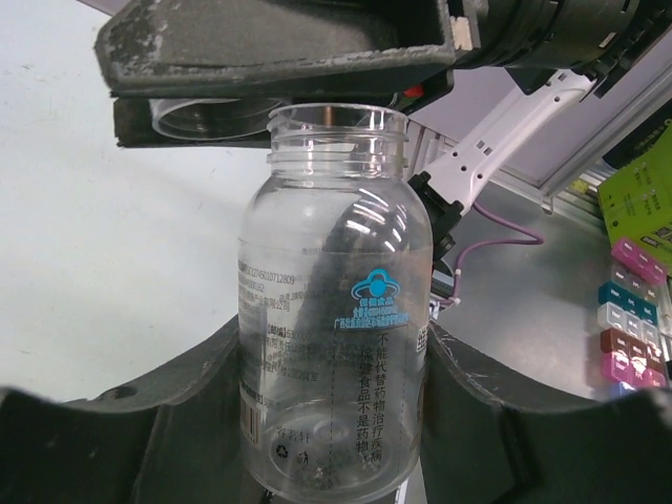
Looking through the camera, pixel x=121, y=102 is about 12.9 centimetres away.
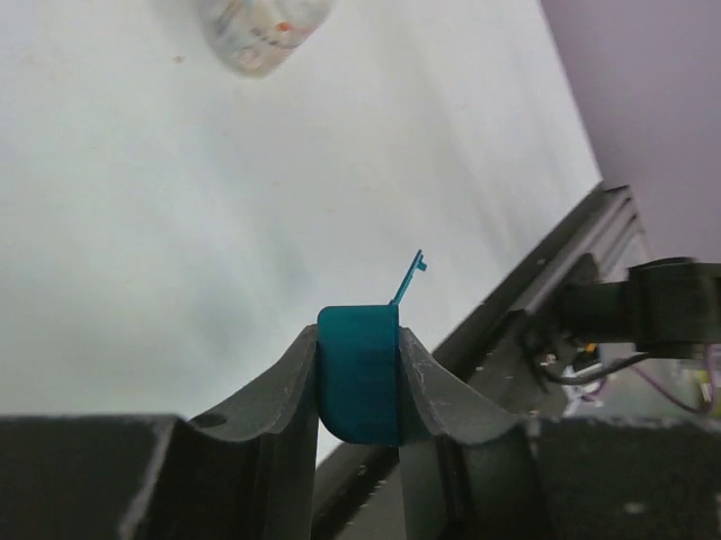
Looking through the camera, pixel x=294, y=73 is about 29.9 centimetres away.
